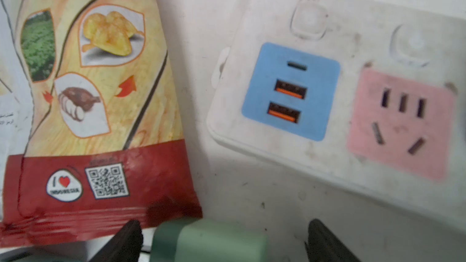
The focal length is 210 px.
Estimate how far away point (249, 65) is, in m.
0.093
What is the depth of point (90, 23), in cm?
8.9
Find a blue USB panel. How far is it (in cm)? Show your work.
Pixel: (290, 90)
Edge pixels: (251, 79), (332, 102)
Apparent size = √((332 - 251)² + (102 - 79)²) = 84 px
Real size ≈ 3.4 cm
Depth = focal length · real size / apparent size = 210 · 3.4 / 84 = 8.5 cm
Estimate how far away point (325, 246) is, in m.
0.079
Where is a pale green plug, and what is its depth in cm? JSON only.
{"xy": [212, 256], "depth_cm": 8.1}
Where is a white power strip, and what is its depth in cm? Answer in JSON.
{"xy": [339, 36], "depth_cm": 9.0}
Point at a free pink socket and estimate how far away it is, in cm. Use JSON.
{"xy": [400, 122], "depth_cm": 7.9}
